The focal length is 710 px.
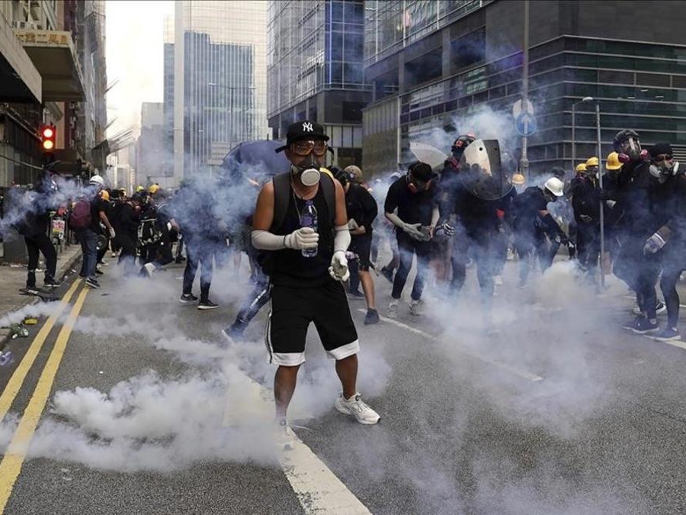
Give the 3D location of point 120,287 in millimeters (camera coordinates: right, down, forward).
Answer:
(-3856, 514, 12349)

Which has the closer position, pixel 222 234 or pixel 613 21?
pixel 222 234

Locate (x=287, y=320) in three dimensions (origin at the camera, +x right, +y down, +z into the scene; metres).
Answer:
(-0.30, 0.34, 3.85)

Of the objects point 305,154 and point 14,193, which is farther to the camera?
point 14,193

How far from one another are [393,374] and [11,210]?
25.3 feet

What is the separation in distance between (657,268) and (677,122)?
8324 mm

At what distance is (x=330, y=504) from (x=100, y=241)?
41.9 ft

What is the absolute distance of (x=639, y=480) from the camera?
3.28 m

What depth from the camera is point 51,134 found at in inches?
637

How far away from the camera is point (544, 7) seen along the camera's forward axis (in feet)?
56.2

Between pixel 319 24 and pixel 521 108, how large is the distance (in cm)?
1486

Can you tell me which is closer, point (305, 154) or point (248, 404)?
point (305, 154)

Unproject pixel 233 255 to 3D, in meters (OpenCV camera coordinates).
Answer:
(-1.74, -0.02, 11.33)

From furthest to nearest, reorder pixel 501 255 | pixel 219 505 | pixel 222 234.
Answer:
pixel 222 234, pixel 501 255, pixel 219 505

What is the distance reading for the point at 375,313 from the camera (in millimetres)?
7739

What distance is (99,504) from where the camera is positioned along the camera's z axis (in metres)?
3.22

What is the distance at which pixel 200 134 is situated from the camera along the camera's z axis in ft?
51.1

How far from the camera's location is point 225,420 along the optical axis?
430cm

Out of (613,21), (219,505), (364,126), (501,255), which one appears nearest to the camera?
(219,505)

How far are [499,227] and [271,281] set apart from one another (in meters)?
3.78

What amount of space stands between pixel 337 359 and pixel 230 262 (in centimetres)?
807

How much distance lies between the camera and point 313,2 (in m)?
22.2

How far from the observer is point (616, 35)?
17287mm
